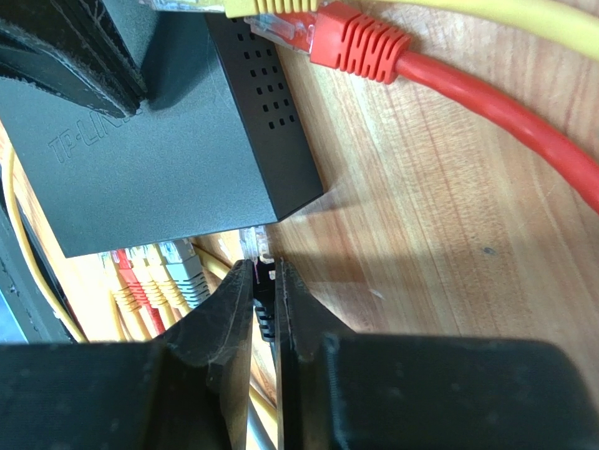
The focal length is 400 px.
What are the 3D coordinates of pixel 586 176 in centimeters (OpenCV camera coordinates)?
(5.9, -1.0, 8.8)

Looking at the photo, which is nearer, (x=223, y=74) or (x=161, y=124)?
(x=223, y=74)

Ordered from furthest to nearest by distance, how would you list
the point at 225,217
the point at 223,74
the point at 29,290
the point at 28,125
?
the point at 29,290, the point at 28,125, the point at 225,217, the point at 223,74

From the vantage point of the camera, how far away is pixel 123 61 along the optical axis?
0.104 m

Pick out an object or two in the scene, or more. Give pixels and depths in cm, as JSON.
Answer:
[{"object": "likely lightweight switch", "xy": [169, 159], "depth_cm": 12.8}]

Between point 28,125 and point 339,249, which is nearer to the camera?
point 339,249

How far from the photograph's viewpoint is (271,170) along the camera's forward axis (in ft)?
0.369

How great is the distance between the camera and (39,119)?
0.548 feet

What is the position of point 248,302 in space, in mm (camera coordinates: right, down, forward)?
(-14, 20, 104)

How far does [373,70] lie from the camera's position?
0.099 metres

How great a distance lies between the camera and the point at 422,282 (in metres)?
0.123

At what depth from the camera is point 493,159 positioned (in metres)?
0.100

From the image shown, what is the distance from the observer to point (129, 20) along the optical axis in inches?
4.52

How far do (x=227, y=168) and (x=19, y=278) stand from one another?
1.117ft

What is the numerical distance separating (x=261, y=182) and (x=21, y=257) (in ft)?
1.042

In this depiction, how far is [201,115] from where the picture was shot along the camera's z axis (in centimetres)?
11.3

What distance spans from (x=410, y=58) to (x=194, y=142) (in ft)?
0.208

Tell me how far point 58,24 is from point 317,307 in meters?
0.084
